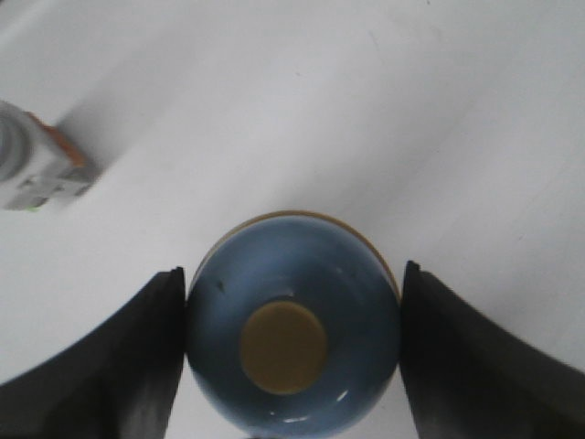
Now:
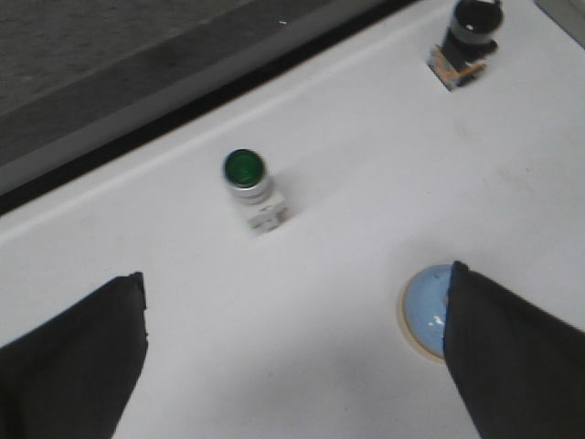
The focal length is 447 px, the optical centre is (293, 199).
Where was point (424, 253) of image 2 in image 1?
[300, 169]
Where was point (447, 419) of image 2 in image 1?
hidden
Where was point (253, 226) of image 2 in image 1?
[32, 205]
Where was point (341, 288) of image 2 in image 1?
[198, 250]
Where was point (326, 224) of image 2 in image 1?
[158, 166]
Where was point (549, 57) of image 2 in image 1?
out of view
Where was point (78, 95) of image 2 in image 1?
out of view
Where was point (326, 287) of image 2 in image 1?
[179, 255]
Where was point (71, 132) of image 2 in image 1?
out of view
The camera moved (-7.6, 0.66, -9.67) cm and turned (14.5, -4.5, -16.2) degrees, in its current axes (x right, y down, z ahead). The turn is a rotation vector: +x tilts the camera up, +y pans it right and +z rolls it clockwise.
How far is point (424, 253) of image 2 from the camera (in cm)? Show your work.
In image 1: (300, 169)
Lens distortion: small
Without the rotation = (300, 169) rotated by (-14.5, 4.5, 16.2) degrees = (327, 290)
Shift in x = 327 - 424 = -97 px
Pixels from centre = 327 - 293 = 34 px
Depth = (focal length · move right - pixels from centre · move ahead) / shift = (447 · (-7.6) - 34 · (-9.67)) / (-97) = (-3397.2 - (-328.78)) / (-97) = -3068.42 / (-97) = 31.6 cm
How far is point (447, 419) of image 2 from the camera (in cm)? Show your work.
In image 1: hidden, so can't triangulate
Depth ≈ 27.6 cm
